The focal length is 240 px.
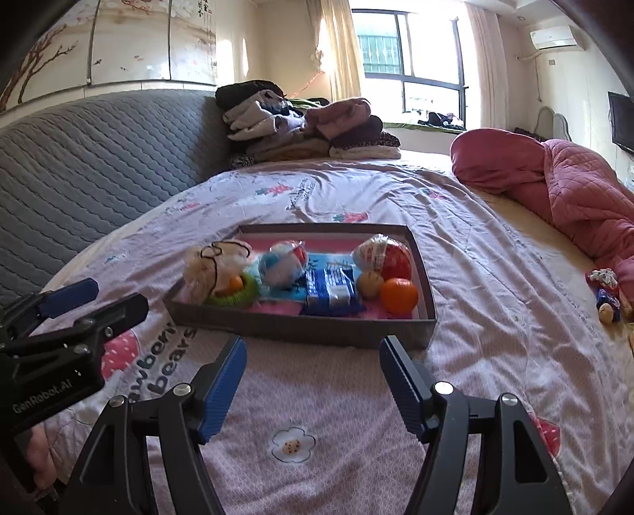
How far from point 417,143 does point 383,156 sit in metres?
1.757

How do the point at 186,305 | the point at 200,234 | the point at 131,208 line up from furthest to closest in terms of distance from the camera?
1. the point at 131,208
2. the point at 200,234
3. the point at 186,305

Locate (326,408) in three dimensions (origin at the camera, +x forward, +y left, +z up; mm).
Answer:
(169, -9, -102)

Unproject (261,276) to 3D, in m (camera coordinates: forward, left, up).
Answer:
(0.276, 0.061, 0.001)

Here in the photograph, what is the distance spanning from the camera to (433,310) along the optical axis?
208mm

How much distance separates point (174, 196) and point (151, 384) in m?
0.896

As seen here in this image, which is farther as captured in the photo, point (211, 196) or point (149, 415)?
point (211, 196)

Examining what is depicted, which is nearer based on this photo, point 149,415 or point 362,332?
point 149,415

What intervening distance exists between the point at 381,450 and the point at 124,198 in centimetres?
99.7

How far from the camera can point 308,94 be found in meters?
2.167

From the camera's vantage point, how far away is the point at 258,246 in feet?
1.351

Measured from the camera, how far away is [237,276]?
0.271m

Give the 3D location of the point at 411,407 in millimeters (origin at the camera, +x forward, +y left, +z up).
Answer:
(74, -35, -47)

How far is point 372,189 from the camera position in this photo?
0.621 metres

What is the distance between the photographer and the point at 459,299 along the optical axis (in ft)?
0.833

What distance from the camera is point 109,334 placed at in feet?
0.295

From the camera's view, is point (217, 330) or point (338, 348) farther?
point (217, 330)

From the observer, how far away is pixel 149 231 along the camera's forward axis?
1.741 ft

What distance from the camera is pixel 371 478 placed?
0.120m

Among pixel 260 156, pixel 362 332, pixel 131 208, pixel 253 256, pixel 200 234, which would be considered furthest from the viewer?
pixel 260 156

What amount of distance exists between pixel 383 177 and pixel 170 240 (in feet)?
2.088

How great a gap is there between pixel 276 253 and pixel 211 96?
154.3 centimetres

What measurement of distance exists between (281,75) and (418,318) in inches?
119.93
